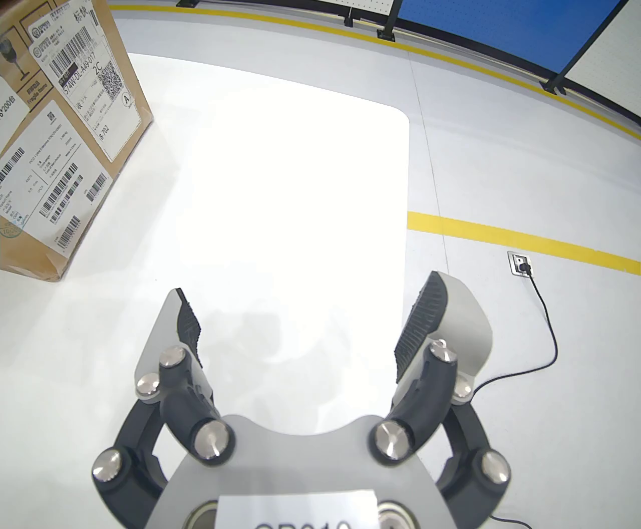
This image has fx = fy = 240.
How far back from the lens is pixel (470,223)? 104 cm
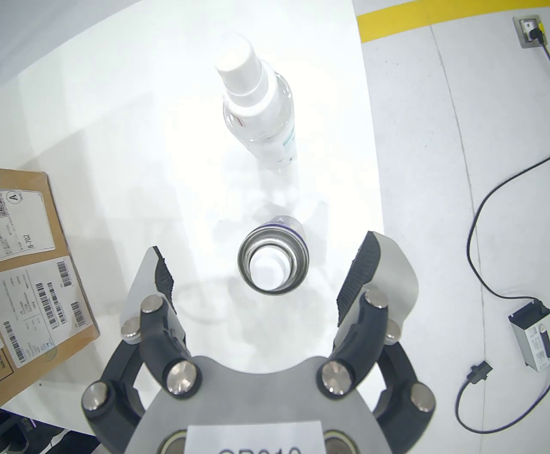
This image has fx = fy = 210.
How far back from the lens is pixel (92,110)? 23 cm
